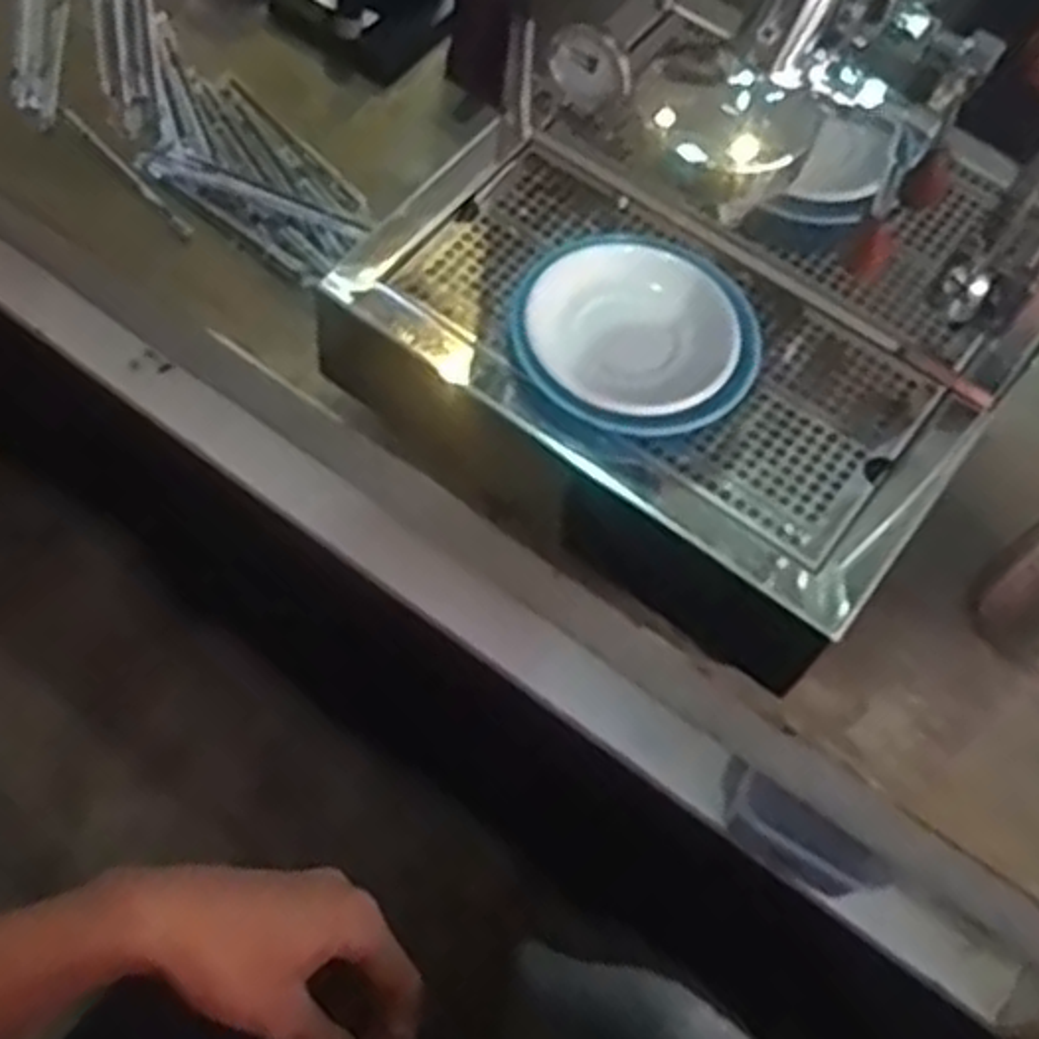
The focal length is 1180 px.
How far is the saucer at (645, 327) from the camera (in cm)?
75.6
